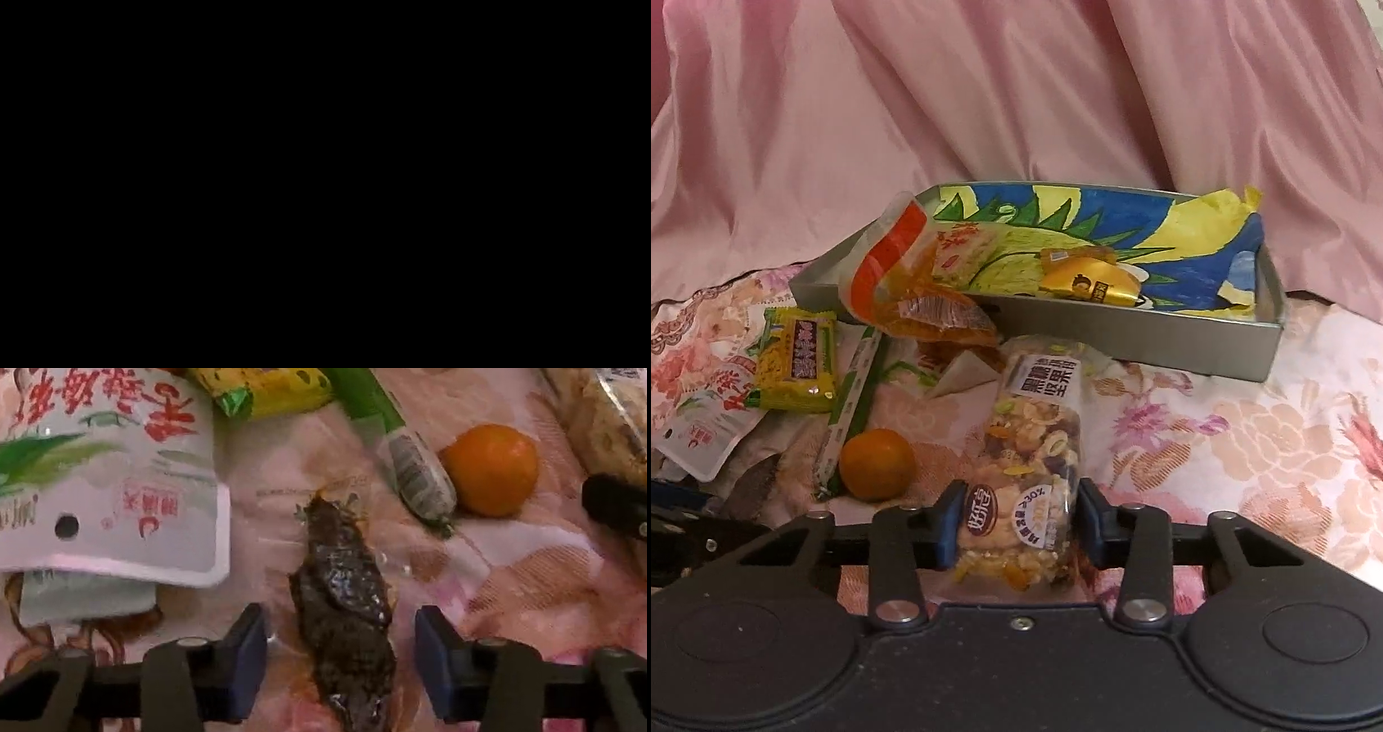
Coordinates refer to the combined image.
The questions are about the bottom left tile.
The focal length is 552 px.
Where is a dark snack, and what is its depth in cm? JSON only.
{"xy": [346, 625], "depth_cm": 13.9}
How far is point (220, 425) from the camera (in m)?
0.189
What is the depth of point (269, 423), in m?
0.195
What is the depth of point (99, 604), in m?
0.144
